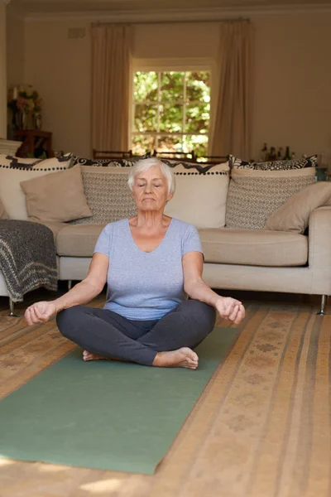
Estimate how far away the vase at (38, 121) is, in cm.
918.8
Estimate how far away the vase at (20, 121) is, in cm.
893.8
